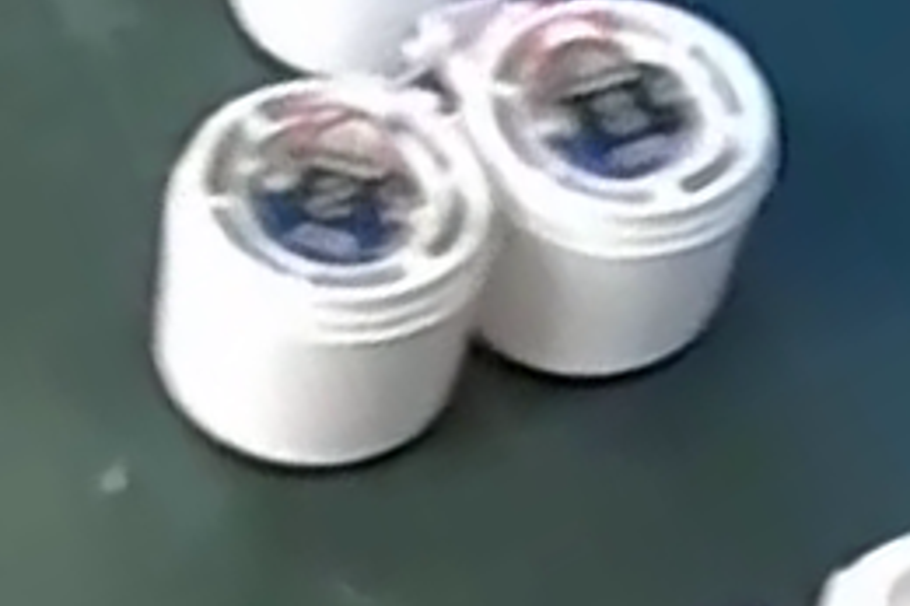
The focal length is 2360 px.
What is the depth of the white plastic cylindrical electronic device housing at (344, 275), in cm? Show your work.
Edges: (321, 79), (321, 470)
True size: about 7.5 cm
Size in the image = 470 - 79 = 391 px
Distance = focal length * true size / size in the image = 2360 * 7.5 / 391 = 45.3 cm
